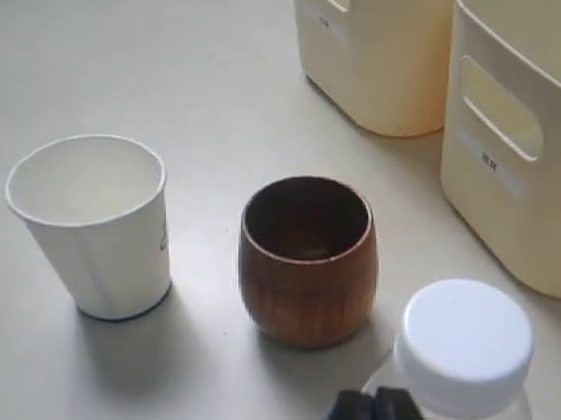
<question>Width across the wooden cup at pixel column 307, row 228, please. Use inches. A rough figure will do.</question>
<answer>Around 3in</answer>
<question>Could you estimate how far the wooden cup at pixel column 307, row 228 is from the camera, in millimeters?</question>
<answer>Around 369mm</answer>
